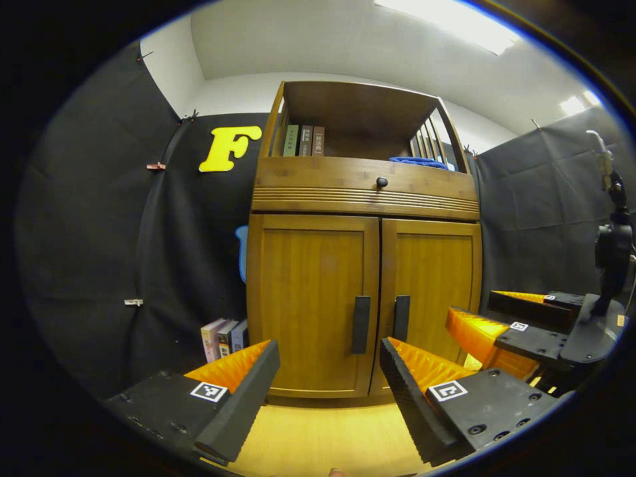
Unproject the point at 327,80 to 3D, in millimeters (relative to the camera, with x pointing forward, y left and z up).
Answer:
(567, -25, 653)

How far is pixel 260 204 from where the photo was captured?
45.8 centimetres

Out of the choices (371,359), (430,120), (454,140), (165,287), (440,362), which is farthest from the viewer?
(165,287)

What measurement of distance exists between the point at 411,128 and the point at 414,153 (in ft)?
0.481

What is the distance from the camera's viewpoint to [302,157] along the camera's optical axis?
47.8 centimetres

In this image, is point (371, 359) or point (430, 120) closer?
point (371, 359)

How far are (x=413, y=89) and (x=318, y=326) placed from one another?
2.457 m

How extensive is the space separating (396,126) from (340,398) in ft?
3.830

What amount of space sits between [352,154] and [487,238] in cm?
99.1

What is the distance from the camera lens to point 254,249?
445mm

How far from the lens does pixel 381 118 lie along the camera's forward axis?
73.5 cm

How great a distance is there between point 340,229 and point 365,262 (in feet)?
0.315

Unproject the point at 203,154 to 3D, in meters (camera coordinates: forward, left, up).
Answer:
(0.890, 0.586, 0.483)

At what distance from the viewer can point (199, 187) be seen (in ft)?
2.862

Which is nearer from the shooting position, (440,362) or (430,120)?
(440,362)

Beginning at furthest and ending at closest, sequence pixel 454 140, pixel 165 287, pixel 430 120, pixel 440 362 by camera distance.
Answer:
pixel 165 287
pixel 430 120
pixel 454 140
pixel 440 362

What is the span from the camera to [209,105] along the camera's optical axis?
3.296 ft

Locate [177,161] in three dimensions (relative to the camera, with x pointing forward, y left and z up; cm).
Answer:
(85.8, 73.5, 45.0)

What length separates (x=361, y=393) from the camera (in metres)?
0.417

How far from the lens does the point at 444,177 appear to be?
46.1 cm

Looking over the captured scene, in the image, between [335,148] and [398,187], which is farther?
[335,148]

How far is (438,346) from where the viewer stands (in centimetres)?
42.5

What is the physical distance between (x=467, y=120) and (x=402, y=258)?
2167 mm
